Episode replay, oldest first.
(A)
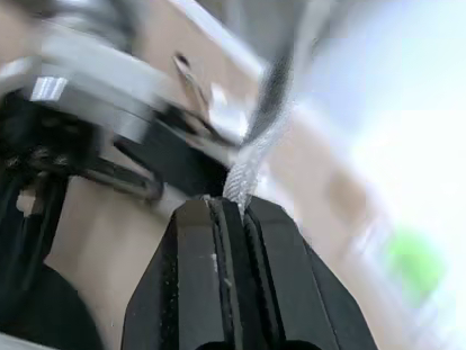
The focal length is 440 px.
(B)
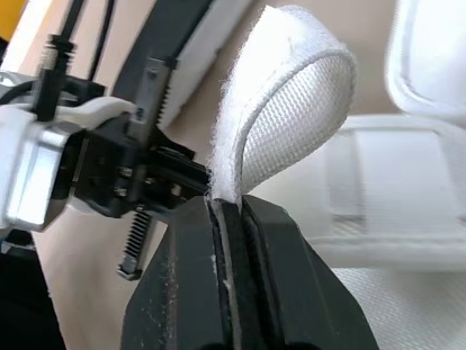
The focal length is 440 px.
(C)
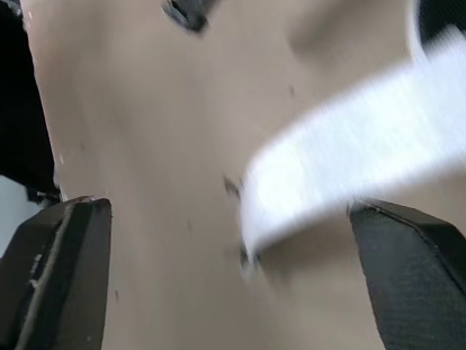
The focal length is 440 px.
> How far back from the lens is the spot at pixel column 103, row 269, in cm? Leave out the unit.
8.9
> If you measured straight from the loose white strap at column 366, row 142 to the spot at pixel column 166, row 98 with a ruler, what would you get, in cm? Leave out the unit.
10.2
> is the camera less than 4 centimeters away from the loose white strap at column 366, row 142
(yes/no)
no
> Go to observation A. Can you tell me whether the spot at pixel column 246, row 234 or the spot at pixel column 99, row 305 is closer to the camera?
spot at pixel column 246, row 234
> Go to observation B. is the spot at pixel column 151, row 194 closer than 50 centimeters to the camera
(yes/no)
yes
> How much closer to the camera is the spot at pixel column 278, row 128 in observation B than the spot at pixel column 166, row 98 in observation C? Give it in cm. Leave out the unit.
8.3
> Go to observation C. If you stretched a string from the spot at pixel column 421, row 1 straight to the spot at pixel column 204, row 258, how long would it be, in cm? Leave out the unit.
10.2
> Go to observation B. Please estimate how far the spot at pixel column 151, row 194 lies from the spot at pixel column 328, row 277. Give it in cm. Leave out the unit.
15.1
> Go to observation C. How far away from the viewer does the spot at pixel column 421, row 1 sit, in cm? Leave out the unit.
11.3
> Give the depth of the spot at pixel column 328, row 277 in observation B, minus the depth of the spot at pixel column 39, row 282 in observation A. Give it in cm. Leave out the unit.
-12.9
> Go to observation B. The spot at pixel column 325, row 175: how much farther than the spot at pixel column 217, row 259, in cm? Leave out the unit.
5.5
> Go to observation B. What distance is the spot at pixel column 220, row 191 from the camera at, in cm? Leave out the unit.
9.0
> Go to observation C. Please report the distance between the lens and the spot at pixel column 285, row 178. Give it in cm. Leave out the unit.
12.0
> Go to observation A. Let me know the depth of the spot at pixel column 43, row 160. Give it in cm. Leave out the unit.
19.9
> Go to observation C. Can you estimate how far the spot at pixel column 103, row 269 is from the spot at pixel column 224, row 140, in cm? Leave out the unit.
8.5
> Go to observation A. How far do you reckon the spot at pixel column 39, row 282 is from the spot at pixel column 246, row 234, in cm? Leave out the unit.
15.8
